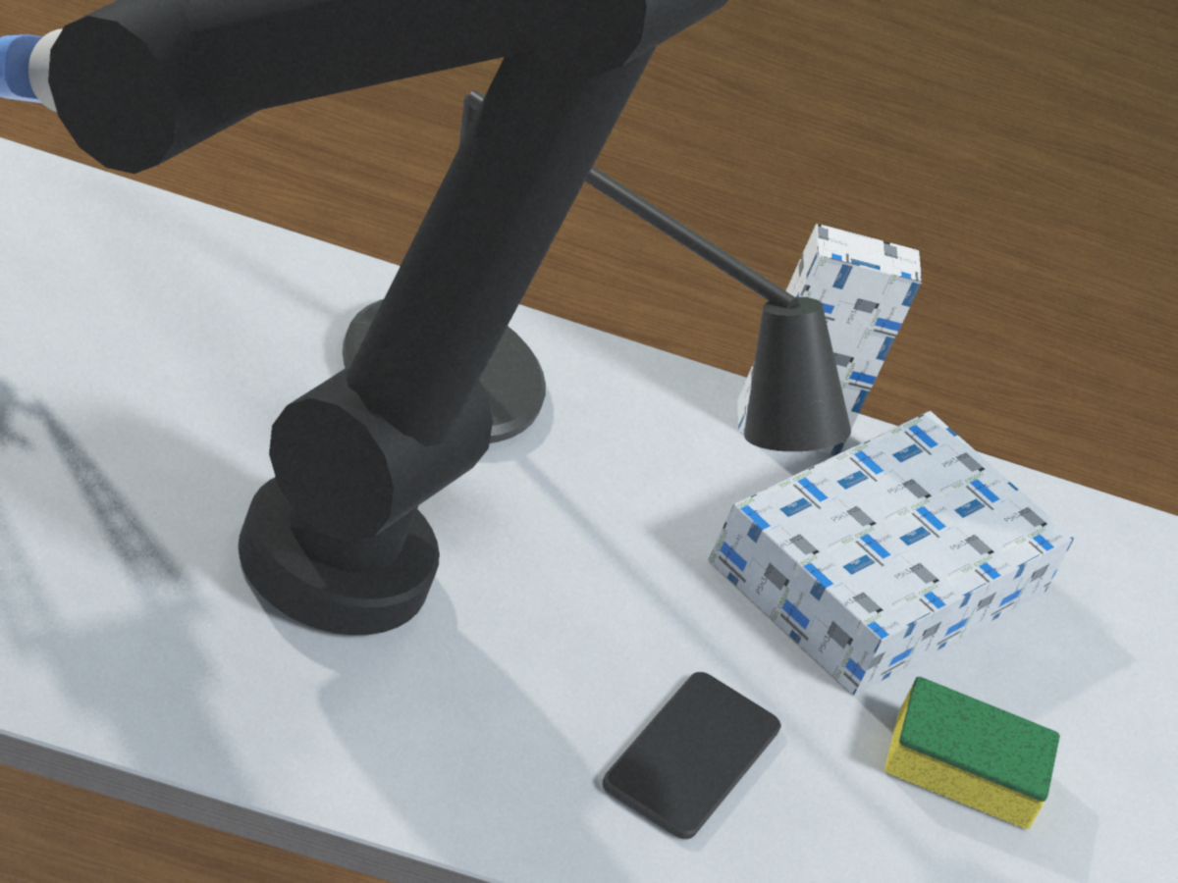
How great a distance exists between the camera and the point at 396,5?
2368mm

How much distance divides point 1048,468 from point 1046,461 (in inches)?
0.44

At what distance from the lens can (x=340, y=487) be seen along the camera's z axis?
2.587m

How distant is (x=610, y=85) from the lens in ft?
7.775

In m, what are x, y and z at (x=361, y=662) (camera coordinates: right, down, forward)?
(-0.152, 0.148, 2.644)

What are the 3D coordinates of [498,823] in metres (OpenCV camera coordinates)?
(-0.059, 0.249, 2.573)

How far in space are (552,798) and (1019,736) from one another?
0.352 metres

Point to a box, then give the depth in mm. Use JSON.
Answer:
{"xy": [889, 550], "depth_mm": 2811}

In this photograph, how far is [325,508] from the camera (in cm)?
260.3

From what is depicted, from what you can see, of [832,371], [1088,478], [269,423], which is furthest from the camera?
[1088,478]

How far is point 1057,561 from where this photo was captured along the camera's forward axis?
2897 millimetres

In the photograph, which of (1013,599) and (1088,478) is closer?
(1013,599)

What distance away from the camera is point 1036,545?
2.867 metres

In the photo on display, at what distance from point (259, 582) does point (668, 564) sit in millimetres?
322

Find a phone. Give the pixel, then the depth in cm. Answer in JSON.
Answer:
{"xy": [691, 754], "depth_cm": 266.5}

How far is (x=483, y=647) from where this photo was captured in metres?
2.692

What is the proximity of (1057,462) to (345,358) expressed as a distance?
1667mm

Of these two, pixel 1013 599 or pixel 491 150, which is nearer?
pixel 491 150

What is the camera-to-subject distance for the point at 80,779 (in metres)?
2.516
